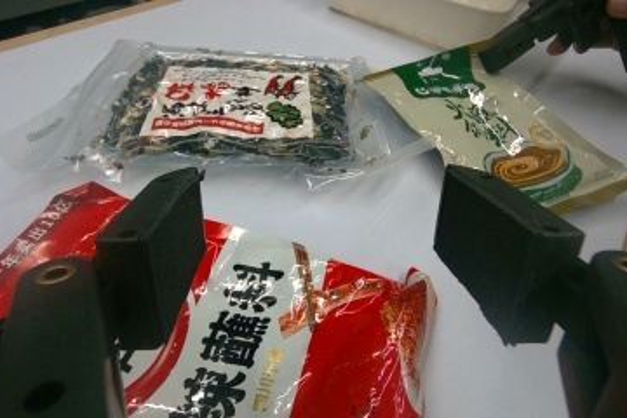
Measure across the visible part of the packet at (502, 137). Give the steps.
Real size: about 17.3 cm
Opposite edges: (404, 64), (590, 203)
Size in the image = sqrt((590 - 404)^2 + (203 - 64)^2) = 232 px
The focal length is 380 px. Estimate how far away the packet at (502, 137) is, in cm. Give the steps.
Distance from the camera = focal length * real size / size in the image = 380 * 17.3 / 232 = 28.3 cm
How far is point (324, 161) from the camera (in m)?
0.243
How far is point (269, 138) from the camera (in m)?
0.255
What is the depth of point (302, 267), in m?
0.192
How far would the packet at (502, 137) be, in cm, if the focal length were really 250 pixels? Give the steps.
Distance from the camera = focal length * real size / size in the image = 250 * 17.3 / 232 = 18.6 cm
